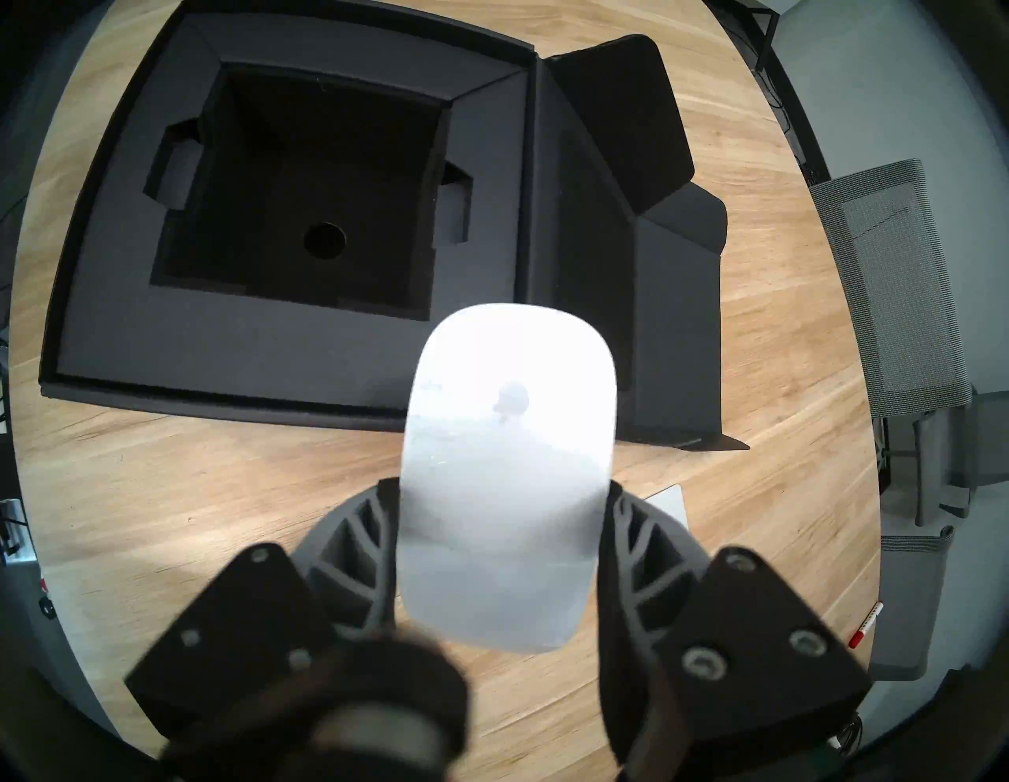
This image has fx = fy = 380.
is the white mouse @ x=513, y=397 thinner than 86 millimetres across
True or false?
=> True
